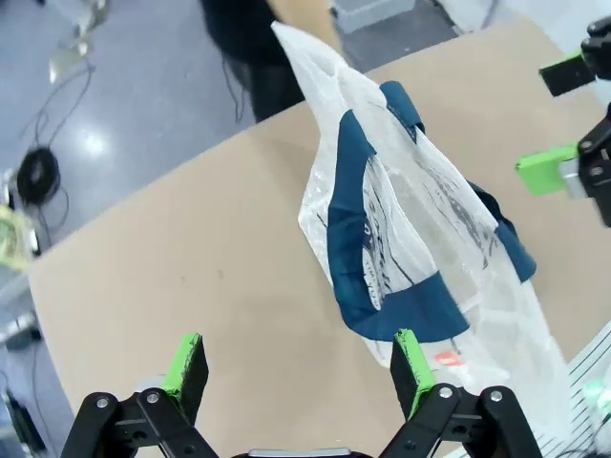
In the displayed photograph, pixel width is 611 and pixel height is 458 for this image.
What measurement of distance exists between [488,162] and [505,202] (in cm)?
6.9

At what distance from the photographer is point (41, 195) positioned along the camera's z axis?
136.1 cm

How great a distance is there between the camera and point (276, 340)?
18.30 inches

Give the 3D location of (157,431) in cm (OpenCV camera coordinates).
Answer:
(-4.4, 5.2, 8.1)

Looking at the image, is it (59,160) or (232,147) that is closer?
(232,147)

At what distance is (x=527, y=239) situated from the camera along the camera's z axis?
462mm

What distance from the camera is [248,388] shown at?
0.456m

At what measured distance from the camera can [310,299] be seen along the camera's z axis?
471 mm

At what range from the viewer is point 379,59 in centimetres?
140.2

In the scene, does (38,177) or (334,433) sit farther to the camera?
(38,177)

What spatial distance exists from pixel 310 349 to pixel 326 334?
31 millimetres

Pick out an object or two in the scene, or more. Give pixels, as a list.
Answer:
- small red tag [445,360]

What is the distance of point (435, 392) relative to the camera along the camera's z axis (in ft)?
0.349

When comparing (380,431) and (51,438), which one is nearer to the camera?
(380,431)

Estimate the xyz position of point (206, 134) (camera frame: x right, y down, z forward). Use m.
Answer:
(-0.447, -0.477, 1.353)

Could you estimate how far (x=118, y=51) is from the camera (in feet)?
4.946

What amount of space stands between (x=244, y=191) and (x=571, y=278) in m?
0.538

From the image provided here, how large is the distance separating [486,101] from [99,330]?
756 millimetres
